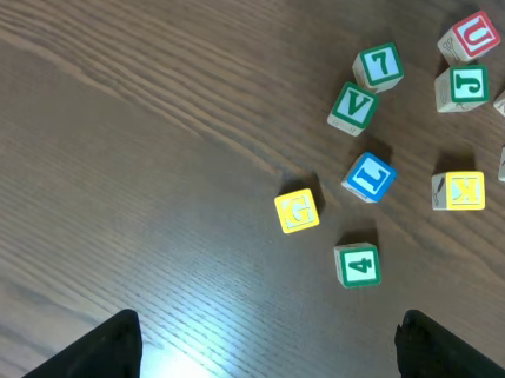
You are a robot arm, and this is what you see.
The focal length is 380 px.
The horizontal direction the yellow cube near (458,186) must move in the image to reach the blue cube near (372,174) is left.
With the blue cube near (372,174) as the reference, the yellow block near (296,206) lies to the left in the picture.
